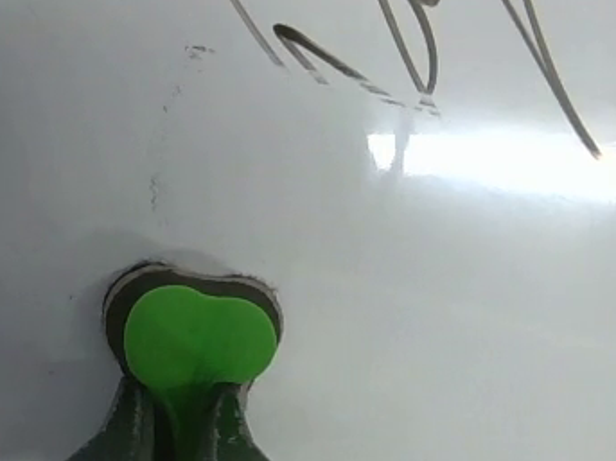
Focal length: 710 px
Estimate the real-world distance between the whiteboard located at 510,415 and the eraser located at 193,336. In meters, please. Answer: roughly 0.082 meters
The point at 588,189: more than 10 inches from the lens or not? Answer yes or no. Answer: no
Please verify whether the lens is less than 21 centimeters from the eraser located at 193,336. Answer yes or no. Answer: yes
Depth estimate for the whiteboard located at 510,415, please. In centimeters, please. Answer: Roughly 16.8 centimeters.
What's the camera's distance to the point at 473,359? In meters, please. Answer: It's roughly 0.162 meters from the lens.
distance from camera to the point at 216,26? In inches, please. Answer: The camera is 5.1 inches from the point at 216,26.
